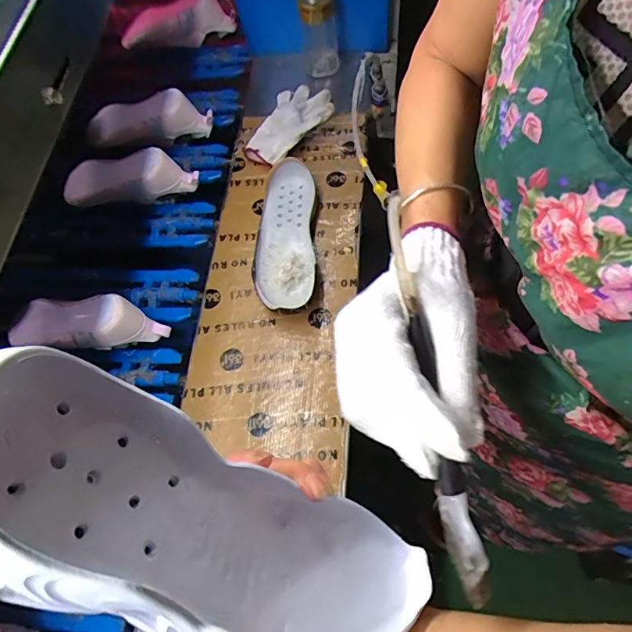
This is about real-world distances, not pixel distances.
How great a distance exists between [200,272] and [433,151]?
0.501m

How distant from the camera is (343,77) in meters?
0.821

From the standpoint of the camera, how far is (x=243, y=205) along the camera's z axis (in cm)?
75.6

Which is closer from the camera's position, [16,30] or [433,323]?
[433,323]

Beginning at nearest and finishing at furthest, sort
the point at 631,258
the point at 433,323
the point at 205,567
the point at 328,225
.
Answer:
the point at 631,258 → the point at 205,567 → the point at 433,323 → the point at 328,225

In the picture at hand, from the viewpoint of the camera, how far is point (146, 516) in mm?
195

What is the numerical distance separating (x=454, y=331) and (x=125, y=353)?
0.585 meters

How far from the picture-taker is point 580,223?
0.189 meters

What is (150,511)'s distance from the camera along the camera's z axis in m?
0.197

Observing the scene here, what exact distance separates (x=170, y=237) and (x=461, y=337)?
0.639 metres

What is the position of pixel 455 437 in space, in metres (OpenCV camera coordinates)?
(0.071, 0.061, 0.234)

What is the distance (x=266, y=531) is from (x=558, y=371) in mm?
214

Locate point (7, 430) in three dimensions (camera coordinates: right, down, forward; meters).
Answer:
(-0.109, 0.040, 0.166)

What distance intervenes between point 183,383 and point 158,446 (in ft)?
1.646

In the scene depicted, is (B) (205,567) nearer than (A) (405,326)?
Yes

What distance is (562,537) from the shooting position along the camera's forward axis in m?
0.497

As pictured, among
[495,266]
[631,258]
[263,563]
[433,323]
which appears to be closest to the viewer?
[631,258]

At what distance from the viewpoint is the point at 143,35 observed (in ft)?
2.795

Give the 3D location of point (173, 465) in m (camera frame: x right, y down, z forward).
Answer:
(-0.064, 0.067, 0.211)

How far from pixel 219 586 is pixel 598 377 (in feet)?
0.653

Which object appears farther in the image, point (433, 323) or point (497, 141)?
point (433, 323)

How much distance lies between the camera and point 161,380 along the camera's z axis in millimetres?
690

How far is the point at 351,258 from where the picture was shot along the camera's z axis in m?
0.711
